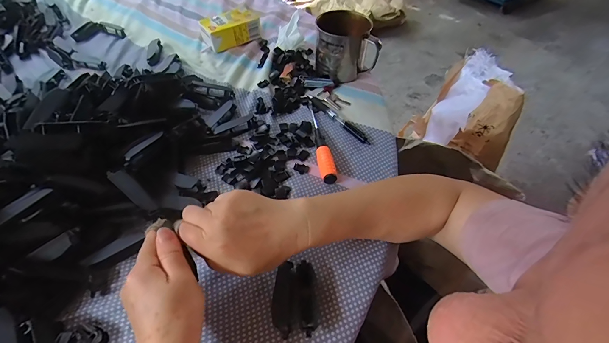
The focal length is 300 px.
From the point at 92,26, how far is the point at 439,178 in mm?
753

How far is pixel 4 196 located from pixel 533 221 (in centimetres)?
50.4

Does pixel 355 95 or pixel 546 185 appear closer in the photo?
pixel 355 95

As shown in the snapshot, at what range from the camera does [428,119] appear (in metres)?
1.20

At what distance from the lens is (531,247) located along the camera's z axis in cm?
25.1

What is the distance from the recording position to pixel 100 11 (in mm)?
716

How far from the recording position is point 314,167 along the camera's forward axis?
16.73 inches

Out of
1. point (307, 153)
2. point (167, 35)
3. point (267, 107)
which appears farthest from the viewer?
point (167, 35)

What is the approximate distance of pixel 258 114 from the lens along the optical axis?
0.48 meters

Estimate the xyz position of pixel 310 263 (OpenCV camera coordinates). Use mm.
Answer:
(7, 104, 339)

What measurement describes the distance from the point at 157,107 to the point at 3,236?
22.1 cm

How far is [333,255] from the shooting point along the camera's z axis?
1.134 ft

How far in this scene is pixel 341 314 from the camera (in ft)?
1.01

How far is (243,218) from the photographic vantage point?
267 mm

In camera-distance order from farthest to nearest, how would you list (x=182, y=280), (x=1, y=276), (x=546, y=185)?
(x=546, y=185) → (x=1, y=276) → (x=182, y=280)

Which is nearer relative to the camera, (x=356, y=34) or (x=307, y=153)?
(x=307, y=153)

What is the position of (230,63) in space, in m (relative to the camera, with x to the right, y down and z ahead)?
(-0.141, -0.205, 0.574)

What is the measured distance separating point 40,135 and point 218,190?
20.2 centimetres

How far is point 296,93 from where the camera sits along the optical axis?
519mm

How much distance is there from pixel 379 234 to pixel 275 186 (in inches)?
5.78

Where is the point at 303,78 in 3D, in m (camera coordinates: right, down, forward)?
(-0.002, -0.163, 0.528)

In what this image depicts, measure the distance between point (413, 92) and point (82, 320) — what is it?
2010 mm
